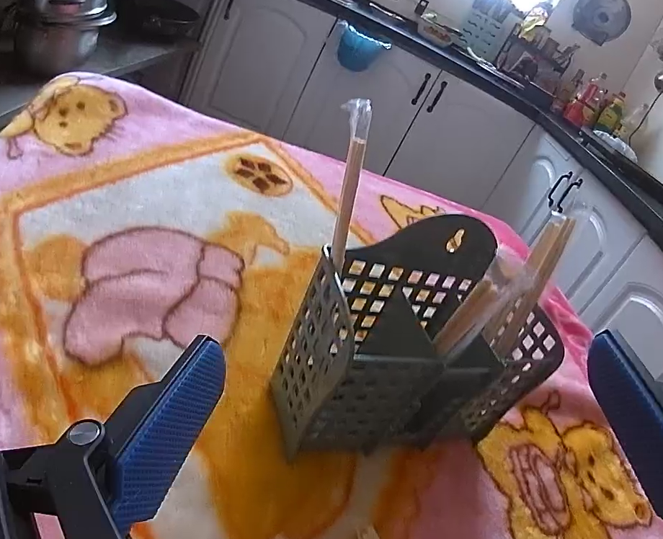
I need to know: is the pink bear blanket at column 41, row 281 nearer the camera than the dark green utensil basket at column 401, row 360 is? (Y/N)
N
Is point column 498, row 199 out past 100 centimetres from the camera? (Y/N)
Y
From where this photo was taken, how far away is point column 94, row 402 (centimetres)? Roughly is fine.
24 centimetres
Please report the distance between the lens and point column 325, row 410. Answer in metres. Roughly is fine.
0.25 metres
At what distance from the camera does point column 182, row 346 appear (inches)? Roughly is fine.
12 inches
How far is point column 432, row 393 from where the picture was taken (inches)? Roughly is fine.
11 inches
